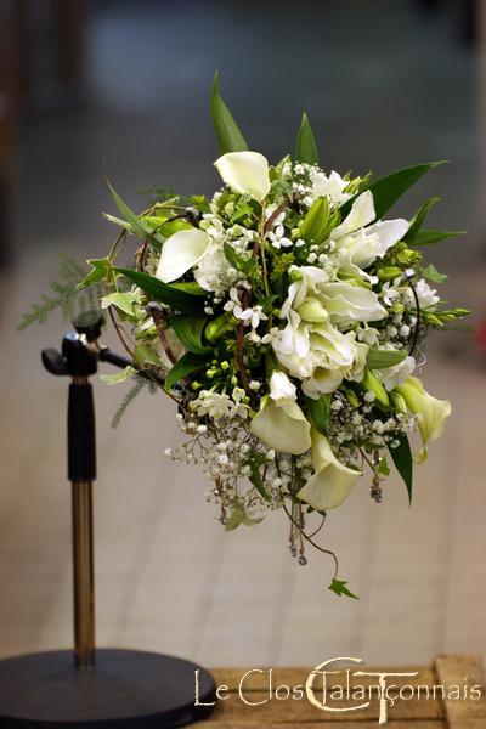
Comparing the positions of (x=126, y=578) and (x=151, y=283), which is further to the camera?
(x=126, y=578)

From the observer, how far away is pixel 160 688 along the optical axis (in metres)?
4.19

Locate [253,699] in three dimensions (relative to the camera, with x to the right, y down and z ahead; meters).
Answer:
(0.02, 0.56, 4.19)

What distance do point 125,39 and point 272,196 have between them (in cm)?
2115

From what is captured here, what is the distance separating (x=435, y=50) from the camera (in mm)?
23445

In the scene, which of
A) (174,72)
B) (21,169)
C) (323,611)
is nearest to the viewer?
(323,611)

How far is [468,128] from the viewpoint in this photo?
18.3m

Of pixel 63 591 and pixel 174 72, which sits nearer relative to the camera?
pixel 63 591

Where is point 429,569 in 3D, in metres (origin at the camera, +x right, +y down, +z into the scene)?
(0.57, 0.62, 7.59)

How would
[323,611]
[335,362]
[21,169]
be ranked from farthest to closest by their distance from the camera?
1. [21,169]
2. [323,611]
3. [335,362]

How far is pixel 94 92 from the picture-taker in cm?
2029

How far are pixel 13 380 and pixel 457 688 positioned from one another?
6.37m

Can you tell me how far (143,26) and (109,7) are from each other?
1583mm

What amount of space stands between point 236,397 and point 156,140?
14.4 m

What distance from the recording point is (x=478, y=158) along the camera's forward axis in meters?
16.6

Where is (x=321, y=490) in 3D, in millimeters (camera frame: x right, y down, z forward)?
(113, 181, 3595)

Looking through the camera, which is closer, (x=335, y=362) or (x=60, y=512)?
(x=335, y=362)

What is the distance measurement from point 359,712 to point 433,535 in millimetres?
3862

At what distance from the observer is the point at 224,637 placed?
700cm

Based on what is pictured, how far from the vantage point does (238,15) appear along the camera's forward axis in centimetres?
2750

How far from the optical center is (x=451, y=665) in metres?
4.27

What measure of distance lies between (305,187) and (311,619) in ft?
11.7

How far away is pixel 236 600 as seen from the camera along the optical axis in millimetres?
7359
